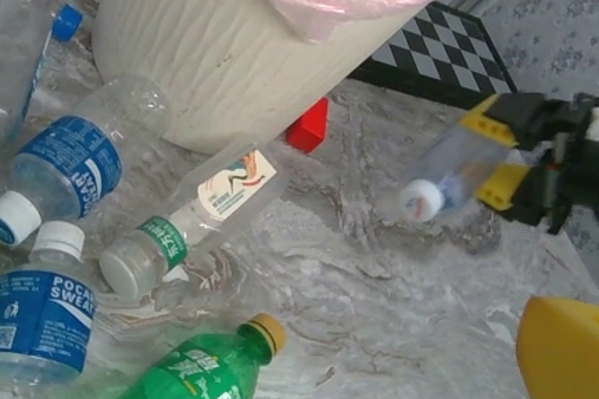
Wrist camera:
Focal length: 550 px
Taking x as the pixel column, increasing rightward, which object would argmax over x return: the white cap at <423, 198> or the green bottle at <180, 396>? the white cap
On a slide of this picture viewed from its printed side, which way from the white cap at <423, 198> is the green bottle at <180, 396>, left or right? left
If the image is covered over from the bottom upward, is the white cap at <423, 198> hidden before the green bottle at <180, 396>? no
